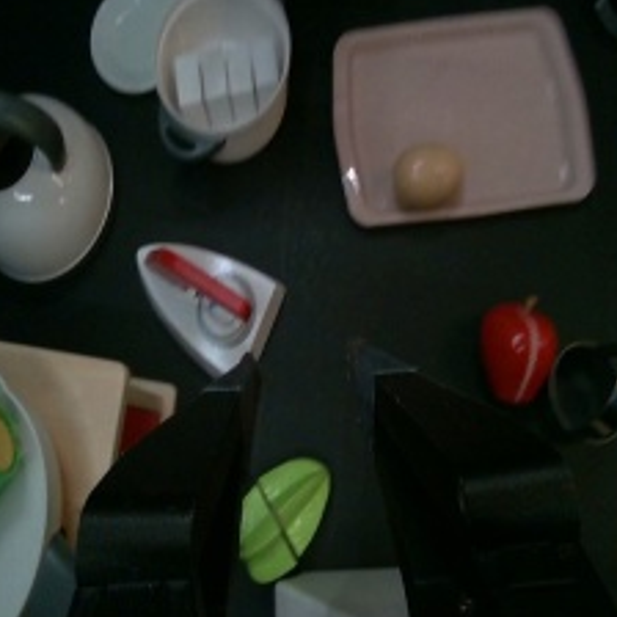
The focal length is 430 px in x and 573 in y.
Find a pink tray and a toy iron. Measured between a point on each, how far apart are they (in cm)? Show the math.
Pink tray: at (466, 106), depth ~ 40.6 cm
Toy iron: at (213, 298), depth ~ 32.4 cm
Offset in the image plane ~ 26.2 cm
Depth offset = 40.6 - 32.4 = 8.2 cm
Straight-line distance = sqrt(offset in the image plane**2 + depth offset**2) = sqrt(26.2**2 + 8.2**2) = 27.5 cm
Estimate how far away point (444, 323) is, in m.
0.364
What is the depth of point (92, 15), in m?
0.444
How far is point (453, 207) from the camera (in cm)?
38.1
